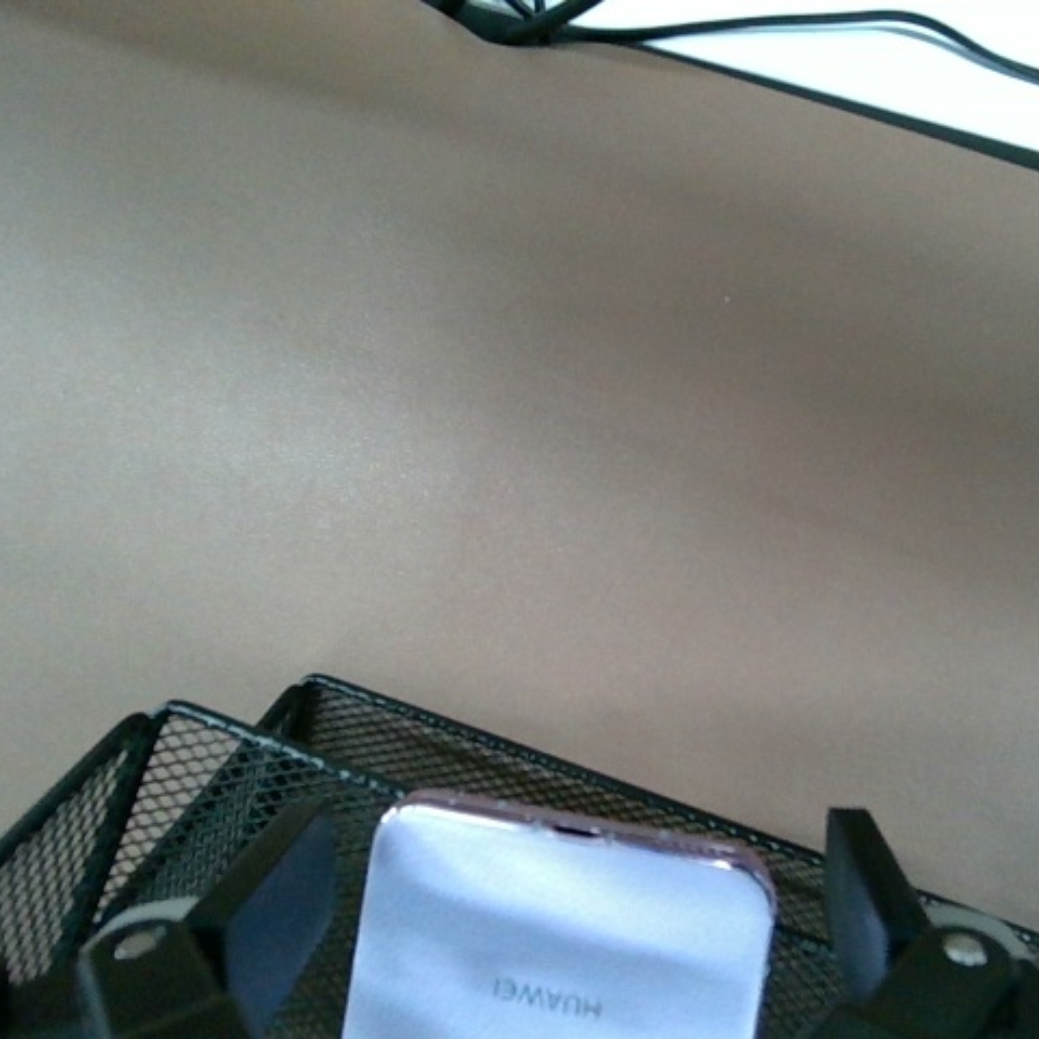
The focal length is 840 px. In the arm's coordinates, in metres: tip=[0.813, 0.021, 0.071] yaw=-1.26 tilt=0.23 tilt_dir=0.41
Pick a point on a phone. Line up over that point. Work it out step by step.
Phone: pixel (518, 921)
Going straight down, the gripper lands at: (586, 827)
Error right in the image ≈ -0.010 m
Error up in the image ≈ -0.012 m
Image right, in the arm's axes = (cos(yaw), sin(yaw)) = (cos(-1.26), sin(-1.26)) = (0.306, -0.952)
Image up, in the arm's axes = (-sin(yaw), cos(yaw)) = (0.952, 0.306)
Move = error right × image right + error up × image up = -0.010 × (0.306, -0.952) + (-0.012) × (0.952, 0.306) = (-0.014, 0.006) m
Target = tip + move = (0.813, 0.021) + (-0.014, 0.006) = (0.799, 0.027) m
Distance to move = √((-0.014)² + 0.006²) = 0.015 m
Already lined up (within 0.02 m)? 0.015 < 0.02, so yes
